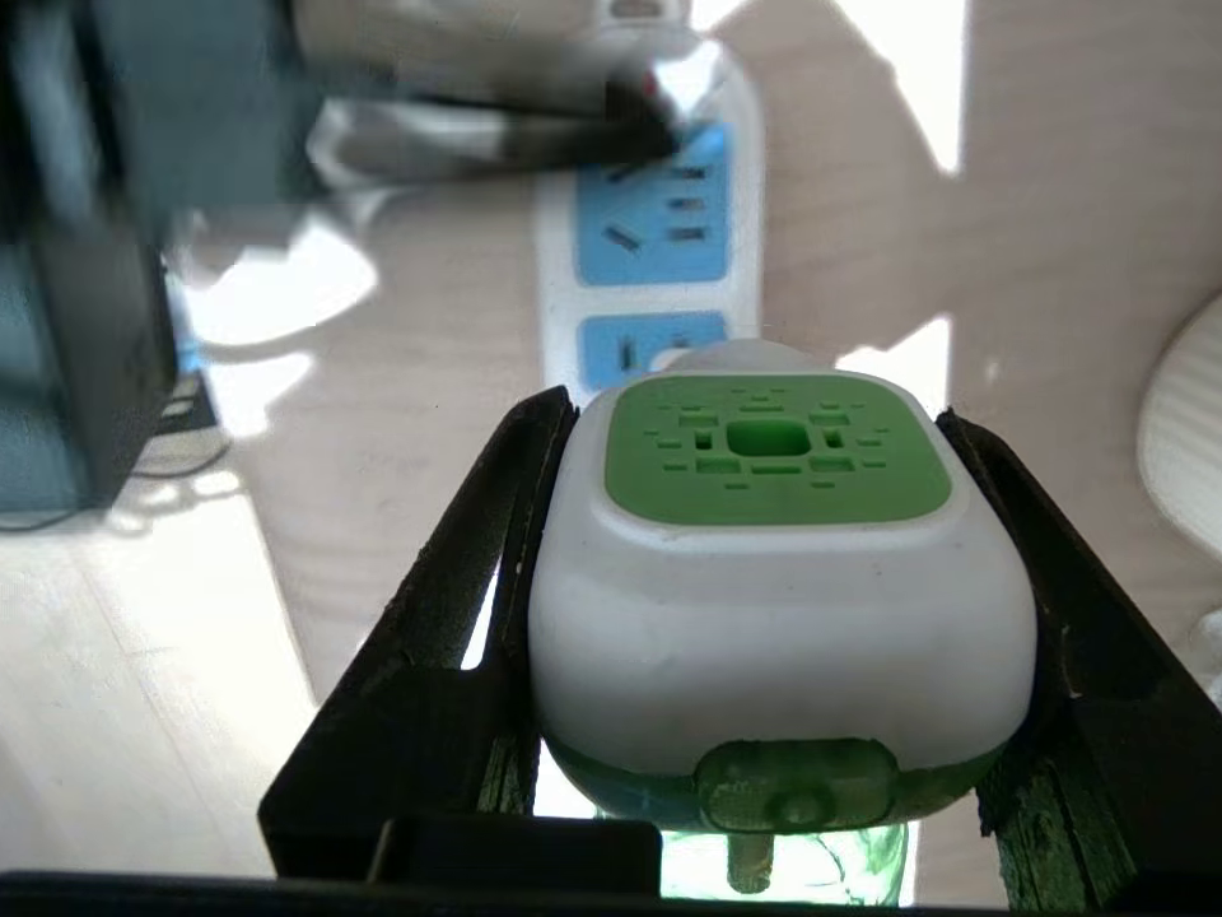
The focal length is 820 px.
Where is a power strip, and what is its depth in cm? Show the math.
Pixel: (690, 205)
Edge pixels: (536, 234), (762, 223)
Span in the image = sqrt((762 - 536)^2 + (234 - 223)^2) = 226 px
Real span: about 6.0 cm
Distance = focal length * real span / span in the image = 820 * 6.0 / 226 = 21.8 cm
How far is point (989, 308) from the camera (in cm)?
24.1
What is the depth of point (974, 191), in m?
0.228
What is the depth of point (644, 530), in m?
0.080
